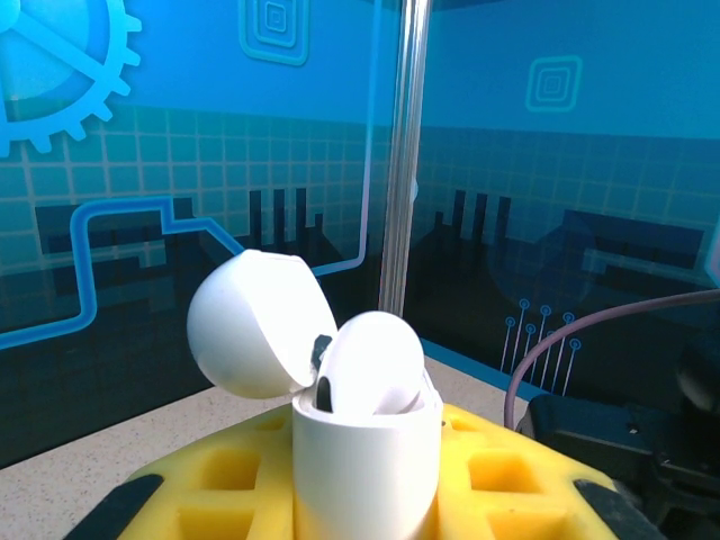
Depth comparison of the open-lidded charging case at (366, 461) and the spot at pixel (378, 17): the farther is the spot at pixel (378, 17).
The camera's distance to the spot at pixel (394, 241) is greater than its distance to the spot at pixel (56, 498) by 42.1 cm.
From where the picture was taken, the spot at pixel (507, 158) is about 70.9 cm away.
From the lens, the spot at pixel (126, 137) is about 51.1 cm away.
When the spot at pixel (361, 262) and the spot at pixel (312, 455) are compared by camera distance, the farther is the spot at pixel (361, 262).
